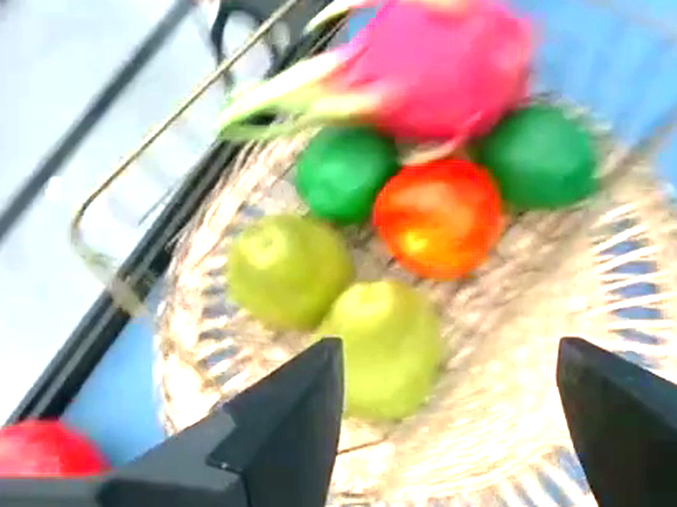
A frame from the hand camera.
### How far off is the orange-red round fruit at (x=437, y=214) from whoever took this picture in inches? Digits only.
12.3

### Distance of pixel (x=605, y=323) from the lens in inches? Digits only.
12.8

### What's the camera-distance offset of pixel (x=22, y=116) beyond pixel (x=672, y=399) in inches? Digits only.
66.1

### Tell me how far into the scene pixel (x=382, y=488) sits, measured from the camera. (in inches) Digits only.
12.8

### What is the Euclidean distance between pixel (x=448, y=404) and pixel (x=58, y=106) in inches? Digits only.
68.9

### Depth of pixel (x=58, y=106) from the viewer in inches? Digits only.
68.1

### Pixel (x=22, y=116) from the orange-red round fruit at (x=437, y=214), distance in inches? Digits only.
70.7

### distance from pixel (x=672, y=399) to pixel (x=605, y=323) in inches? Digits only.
11.4

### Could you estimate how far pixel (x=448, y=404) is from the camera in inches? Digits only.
13.1

